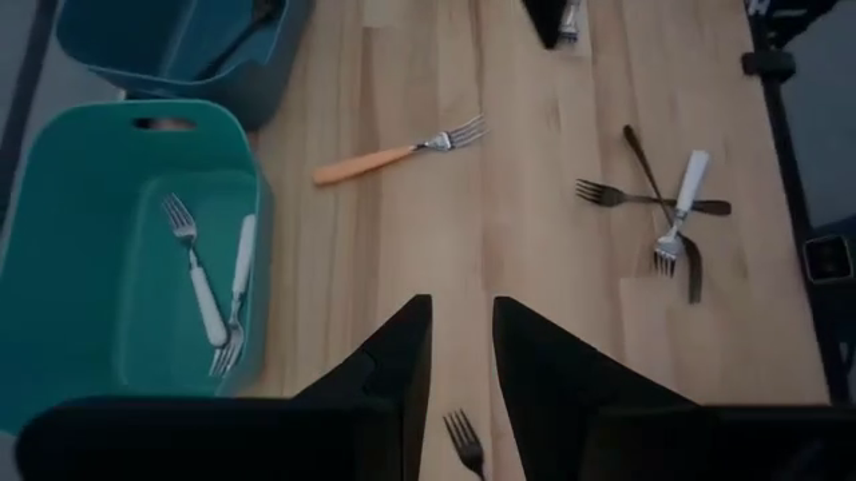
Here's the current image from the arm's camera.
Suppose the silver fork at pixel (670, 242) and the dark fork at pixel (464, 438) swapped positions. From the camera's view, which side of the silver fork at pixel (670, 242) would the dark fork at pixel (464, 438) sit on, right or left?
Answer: right
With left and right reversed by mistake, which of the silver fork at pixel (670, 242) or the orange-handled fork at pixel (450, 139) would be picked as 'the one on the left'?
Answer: the silver fork
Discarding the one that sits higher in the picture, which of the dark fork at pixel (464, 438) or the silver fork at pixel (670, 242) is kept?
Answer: the dark fork
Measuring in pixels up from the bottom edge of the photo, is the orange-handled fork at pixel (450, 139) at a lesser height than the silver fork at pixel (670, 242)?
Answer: no
